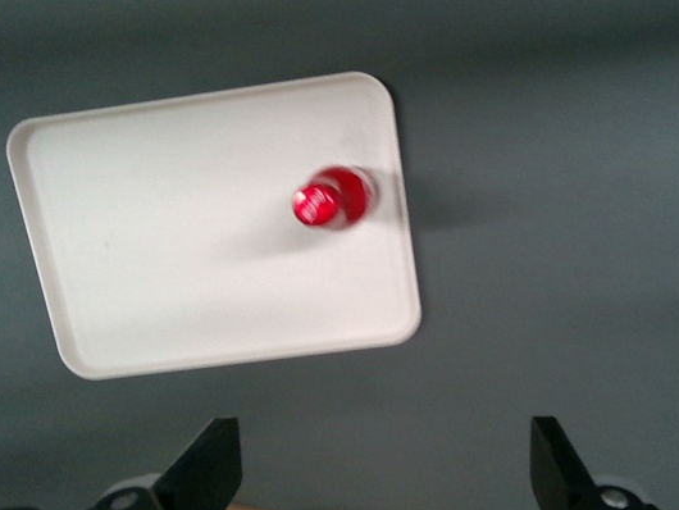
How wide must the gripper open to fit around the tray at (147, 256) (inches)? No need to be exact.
11

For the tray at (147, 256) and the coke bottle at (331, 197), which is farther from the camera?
tray

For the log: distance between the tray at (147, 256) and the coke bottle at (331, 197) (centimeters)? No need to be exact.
29

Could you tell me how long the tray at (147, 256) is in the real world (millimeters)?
380

